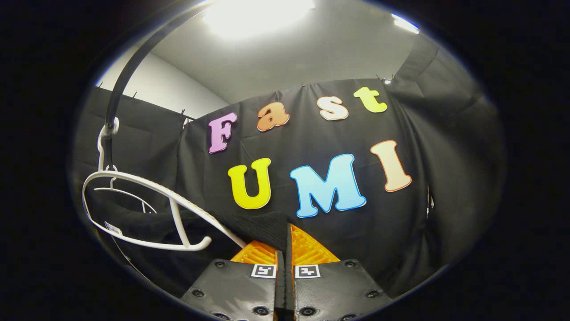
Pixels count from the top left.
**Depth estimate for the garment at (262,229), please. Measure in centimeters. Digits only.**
11.5

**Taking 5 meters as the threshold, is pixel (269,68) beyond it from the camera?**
no

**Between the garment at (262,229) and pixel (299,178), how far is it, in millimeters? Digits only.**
627

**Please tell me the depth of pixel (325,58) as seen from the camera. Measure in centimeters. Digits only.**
171.0

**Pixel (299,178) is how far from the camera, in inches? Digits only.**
29.0

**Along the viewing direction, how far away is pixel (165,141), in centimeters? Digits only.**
96.8

